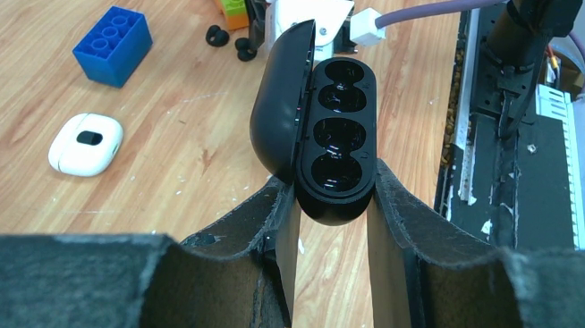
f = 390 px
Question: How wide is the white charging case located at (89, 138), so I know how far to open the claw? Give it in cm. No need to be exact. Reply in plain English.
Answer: Edge to edge, the white charging case located at (89, 138) spans 4 centimetres.

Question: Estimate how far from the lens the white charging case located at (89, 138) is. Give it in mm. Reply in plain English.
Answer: Relative to the camera, the white charging case located at (89, 138) sits at a depth of 305 millimetres.

